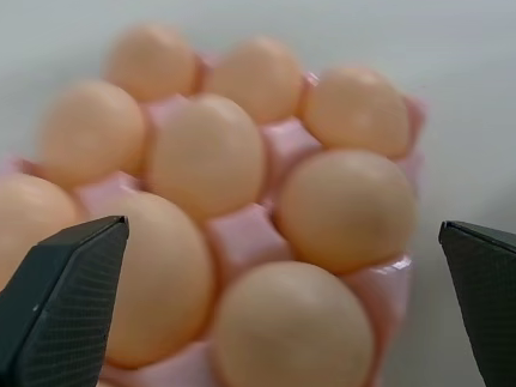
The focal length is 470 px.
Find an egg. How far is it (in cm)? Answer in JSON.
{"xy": [293, 343], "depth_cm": 10.8}
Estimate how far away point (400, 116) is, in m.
0.174
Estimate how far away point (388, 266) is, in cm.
13.4
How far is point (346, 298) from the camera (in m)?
0.116
